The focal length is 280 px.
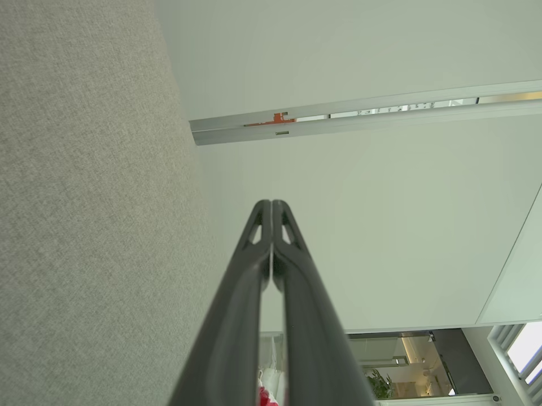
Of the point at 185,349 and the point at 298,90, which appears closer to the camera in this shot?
the point at 185,349

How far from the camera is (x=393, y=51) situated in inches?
24.48

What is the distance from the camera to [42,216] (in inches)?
6.17

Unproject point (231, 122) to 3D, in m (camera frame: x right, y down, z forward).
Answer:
(-0.104, -0.220, 0.734)

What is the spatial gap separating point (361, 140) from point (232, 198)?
41.6 cm

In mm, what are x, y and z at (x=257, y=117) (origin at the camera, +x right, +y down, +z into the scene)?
(-33, -229, 723)

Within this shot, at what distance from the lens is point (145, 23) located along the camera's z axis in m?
0.29

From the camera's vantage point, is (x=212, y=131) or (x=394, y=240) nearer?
(x=212, y=131)

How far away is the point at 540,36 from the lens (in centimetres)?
59.0

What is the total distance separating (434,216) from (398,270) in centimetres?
26.1

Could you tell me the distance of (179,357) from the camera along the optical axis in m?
0.30

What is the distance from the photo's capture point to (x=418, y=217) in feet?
2.92

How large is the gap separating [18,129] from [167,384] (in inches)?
10.41

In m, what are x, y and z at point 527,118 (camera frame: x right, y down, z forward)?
(0.670, -0.222, 0.701)

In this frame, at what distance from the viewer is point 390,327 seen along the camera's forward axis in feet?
4.06

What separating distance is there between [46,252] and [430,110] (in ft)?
2.65

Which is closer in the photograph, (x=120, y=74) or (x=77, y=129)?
(x=77, y=129)

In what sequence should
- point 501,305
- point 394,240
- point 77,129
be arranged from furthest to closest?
point 501,305, point 394,240, point 77,129

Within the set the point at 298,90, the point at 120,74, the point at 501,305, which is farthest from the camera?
the point at 501,305

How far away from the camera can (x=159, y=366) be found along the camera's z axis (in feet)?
0.87

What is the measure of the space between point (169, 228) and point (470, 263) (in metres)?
1.10

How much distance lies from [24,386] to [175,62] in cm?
68.2

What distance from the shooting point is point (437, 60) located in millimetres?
629
